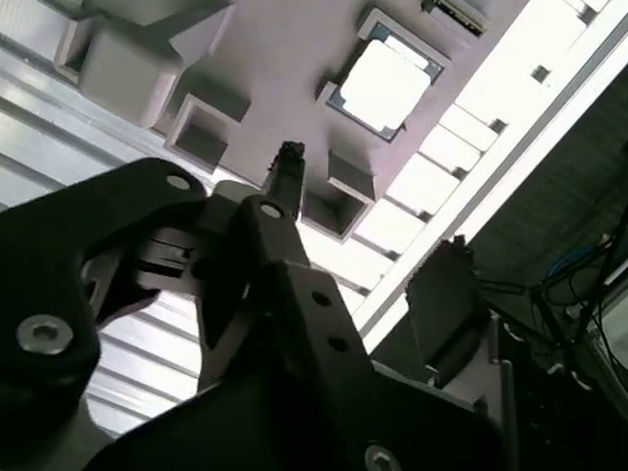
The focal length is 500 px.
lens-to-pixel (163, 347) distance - 440 mm
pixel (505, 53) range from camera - 307 mm
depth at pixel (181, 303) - 416 mm
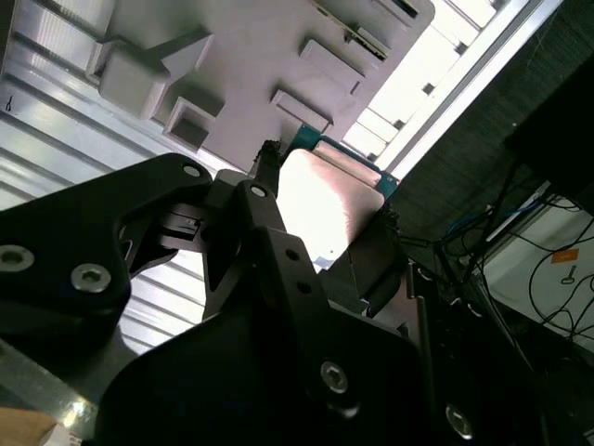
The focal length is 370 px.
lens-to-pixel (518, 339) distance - 1591 mm
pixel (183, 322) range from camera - 499 mm
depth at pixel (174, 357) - 62 mm
